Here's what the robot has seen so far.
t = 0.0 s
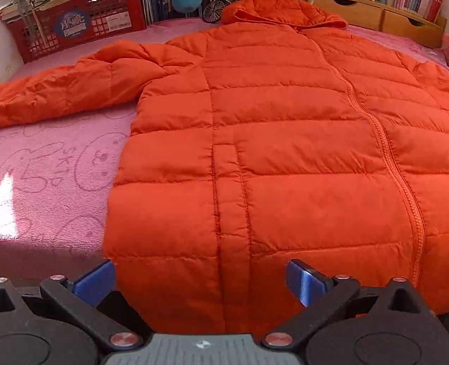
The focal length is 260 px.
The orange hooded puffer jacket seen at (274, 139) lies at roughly 206 millimeters from the camera.
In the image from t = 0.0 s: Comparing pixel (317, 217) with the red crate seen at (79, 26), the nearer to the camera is pixel (317, 217).
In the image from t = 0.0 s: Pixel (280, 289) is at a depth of 160 millimeters.
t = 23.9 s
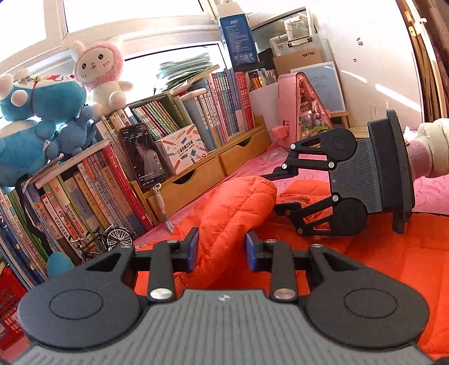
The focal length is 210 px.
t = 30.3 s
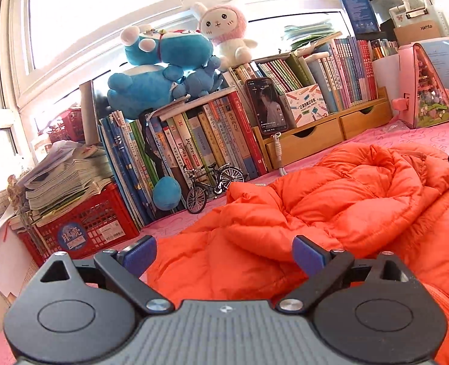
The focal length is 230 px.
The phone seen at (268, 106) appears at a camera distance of 553 millimeters.
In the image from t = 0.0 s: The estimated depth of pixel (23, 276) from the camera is 185 millimeters.
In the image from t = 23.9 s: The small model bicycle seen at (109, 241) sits 406 millimeters from the camera.
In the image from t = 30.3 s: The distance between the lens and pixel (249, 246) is 179 millimeters.
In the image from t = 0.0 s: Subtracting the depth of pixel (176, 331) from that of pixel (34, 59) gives 351 millimeters.
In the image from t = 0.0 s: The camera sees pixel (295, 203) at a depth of 171 millimeters.
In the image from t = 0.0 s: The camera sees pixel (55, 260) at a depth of 179 millimeters.
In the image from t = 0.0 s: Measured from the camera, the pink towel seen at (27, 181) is 219 millimeters away.
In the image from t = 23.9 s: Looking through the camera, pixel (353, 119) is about 624 millimeters away.
